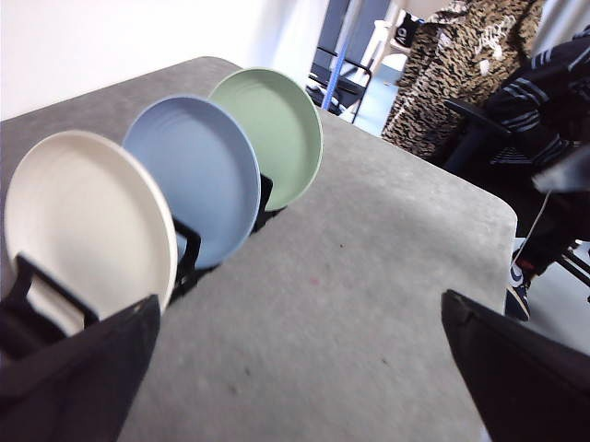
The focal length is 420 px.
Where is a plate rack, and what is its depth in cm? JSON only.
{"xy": [20, 324], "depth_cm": 40.1}
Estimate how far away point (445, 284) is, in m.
0.63
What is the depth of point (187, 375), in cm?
43.3
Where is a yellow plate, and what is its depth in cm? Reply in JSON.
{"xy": [88, 222], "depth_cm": 42.2}
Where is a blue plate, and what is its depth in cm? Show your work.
Position in the image: (194, 176)
Edges: (161, 100), (242, 242)
Size in pixels = √((242 − 161)² + (242 − 100)²) = 163 px
Actual size ≈ 19.7 cm
Depth = focal length × actual size ÷ size in pixels = 420 × 19.7 ÷ 163 = 50.8 cm
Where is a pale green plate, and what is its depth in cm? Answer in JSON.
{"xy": [272, 129], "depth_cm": 60.1}
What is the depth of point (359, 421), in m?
0.44
